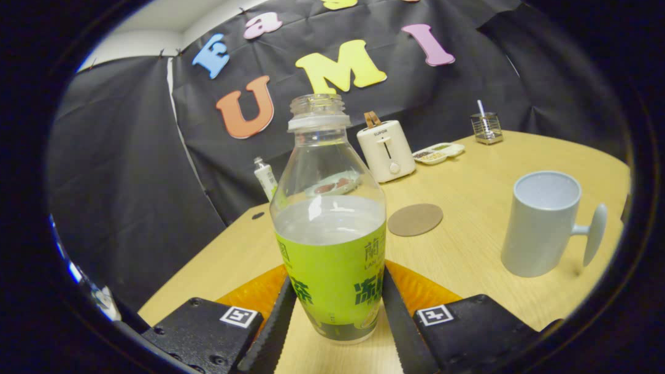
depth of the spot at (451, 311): 5.5 centimeters
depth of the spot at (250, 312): 6.5 centimeters
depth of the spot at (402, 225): 29.4 centimeters
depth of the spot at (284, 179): 9.4 centimeters
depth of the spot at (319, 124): 8.7 centimeters
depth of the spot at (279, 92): 74.2 centimeters
